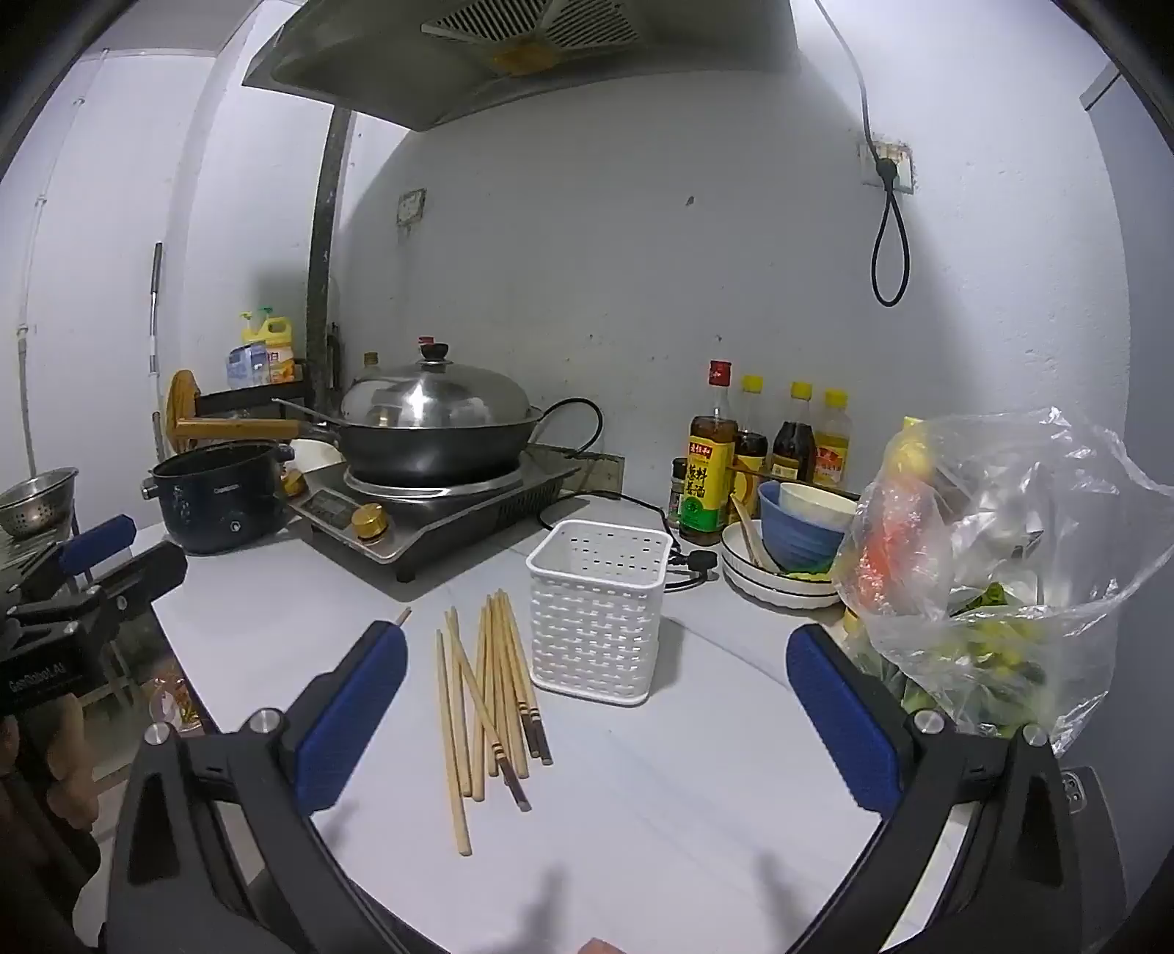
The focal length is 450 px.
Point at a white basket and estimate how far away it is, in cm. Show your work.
Pixel: (609, 647)
Opposite edges: (531, 603), (658, 620)
Size in the image = √((658 − 531)² + (620 − 603)²) = 128 px
True size ≈ 9.3 cm
Depth = focal length × true size / size in the image = 450 × 9.3 / 128 = 32.7 cm
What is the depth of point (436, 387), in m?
0.546
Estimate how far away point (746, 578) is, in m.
0.481
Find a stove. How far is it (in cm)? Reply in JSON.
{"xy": [430, 521], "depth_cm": 47.6}
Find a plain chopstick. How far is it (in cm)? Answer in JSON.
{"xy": [442, 677], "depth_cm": 34.6}
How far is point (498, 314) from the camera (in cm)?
84.9
